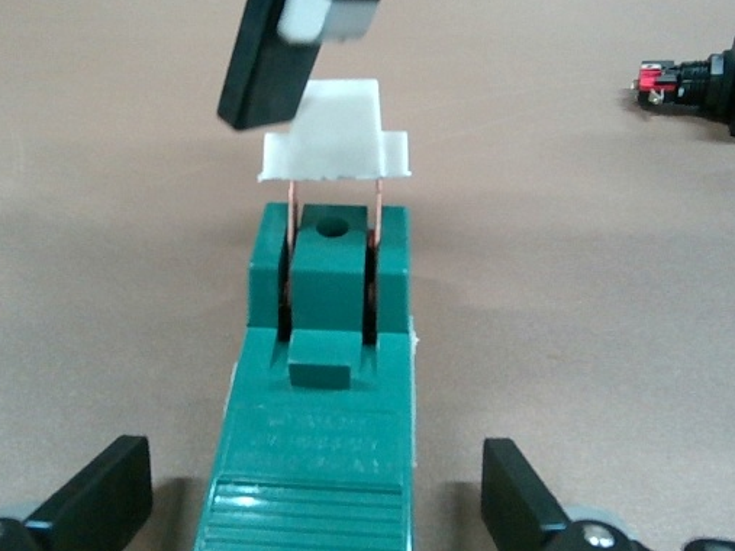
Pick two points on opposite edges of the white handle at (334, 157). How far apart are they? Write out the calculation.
Real size ≈ 4.4 cm
Edge pixels: (263, 149), (410, 167)
Apparent size = √((410 − 263)² + (167 − 149)²) = 148 px
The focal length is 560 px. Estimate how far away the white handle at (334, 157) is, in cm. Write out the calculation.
Depth = focal length × real size / apparent size = 560 × 4.4 / 148 = 16.6 cm
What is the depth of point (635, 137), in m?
0.279
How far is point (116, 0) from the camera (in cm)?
41.5
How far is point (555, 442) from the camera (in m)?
0.158
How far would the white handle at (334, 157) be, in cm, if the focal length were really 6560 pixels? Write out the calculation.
Depth = focal length × real size / apparent size = 6560 × 4.4 / 148 = 195.0 cm
